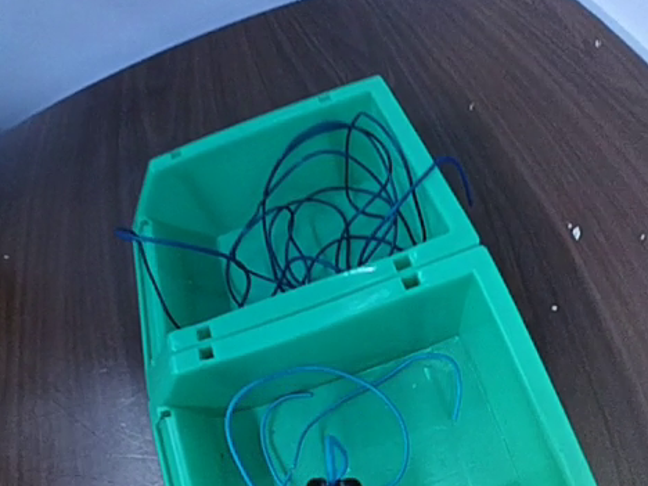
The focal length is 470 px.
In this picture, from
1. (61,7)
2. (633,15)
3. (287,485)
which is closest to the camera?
(287,485)

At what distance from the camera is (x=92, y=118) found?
0.427m

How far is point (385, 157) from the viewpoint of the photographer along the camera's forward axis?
0.868ft

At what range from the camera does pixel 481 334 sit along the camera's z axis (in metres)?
0.201

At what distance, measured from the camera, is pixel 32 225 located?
0.366m

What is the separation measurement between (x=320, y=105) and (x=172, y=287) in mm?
135

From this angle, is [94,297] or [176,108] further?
[176,108]

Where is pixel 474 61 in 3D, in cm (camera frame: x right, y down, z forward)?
(12.6, -15.3, 36.3)

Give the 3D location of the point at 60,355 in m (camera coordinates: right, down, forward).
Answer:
(-0.188, 0.079, 0.293)

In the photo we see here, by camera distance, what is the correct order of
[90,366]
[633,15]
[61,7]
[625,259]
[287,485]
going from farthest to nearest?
[61,7] > [633,15] > [90,366] > [625,259] > [287,485]

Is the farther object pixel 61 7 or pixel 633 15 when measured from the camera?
pixel 61 7

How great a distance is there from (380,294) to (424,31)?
0.308 meters

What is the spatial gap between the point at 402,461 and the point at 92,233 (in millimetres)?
284

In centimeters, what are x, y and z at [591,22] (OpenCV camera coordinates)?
(25.9, -21.4, 37.0)

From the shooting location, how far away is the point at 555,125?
1.027 ft

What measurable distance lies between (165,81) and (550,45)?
0.365m

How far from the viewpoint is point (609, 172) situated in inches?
11.18

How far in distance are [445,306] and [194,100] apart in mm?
306

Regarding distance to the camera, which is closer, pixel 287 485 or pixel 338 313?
pixel 338 313

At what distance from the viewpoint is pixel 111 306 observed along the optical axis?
30.5cm

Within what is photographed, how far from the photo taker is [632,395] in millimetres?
211

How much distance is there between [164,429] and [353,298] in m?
0.119

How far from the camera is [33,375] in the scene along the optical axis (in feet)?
0.943
